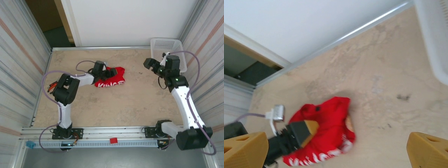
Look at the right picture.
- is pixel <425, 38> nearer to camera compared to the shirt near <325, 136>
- yes
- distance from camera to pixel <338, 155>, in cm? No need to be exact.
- I'd estimate 39 centimetres.
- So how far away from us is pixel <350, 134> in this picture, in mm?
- Estimated at 377 millimetres.
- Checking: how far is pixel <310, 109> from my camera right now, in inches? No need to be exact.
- Around 18 inches.
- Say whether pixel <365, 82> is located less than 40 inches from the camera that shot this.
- yes
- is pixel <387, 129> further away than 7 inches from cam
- yes
